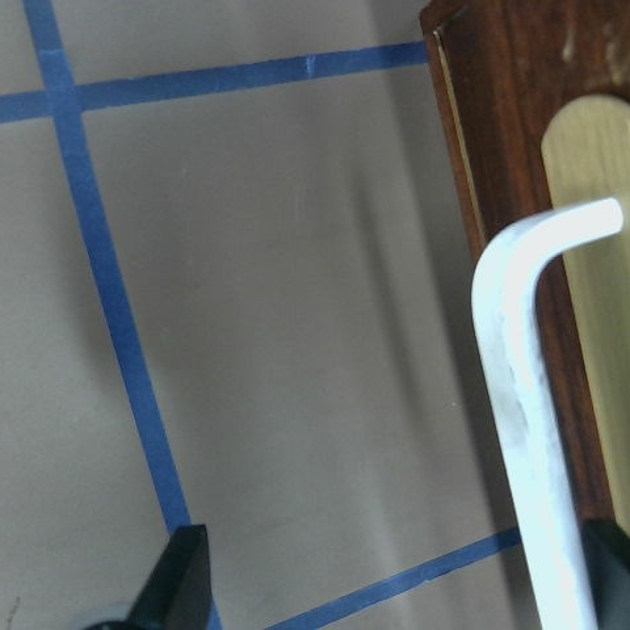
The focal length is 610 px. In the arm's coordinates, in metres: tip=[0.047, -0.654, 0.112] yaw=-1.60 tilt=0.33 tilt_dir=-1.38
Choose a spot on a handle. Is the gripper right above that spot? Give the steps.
Handle: pixel (523, 394)
Spot straight below the gripper: (288, 438)
Offset right in the picture ~ 0.026 m
Offset up in the picture ~ 0.039 m
Picture right, in the arm's axes = (cos(yaw), sin(yaw)) = (cos(-1.60), sin(-1.60)) = (-0.029, -1.000)
Picture up, in the arm's axes = (-sin(yaw), cos(yaw)) = (1.000, -0.029)
Move = offset right * picture right + offset up * picture up = 0.026 * (-0.029, -1.000) + 0.039 * (1.000, -0.029) = (0.038, -0.027) m
Target = tip + move = (0.047, -0.654) + (0.038, -0.027) = (0.085, -0.681) m
Distance to move = sqrt(0.038**2 + (-0.027)**2) = 0.047 m
Lined up (within 0.02 m)? 0.047 >= 0.02, so no
